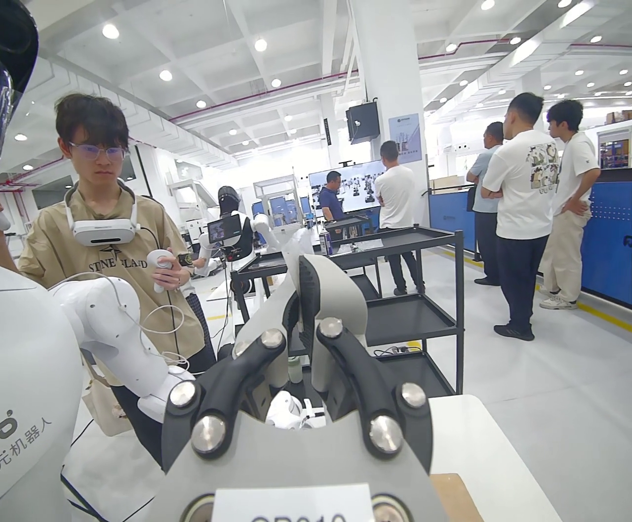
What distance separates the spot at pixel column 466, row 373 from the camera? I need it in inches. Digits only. 52.3
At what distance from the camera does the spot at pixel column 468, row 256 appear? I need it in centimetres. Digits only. 286.8
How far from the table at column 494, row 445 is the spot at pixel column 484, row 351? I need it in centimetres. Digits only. 109.3
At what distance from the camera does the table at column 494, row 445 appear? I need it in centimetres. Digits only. 56.3
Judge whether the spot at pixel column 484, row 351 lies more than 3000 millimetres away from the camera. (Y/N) N
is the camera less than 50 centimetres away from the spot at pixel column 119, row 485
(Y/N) N
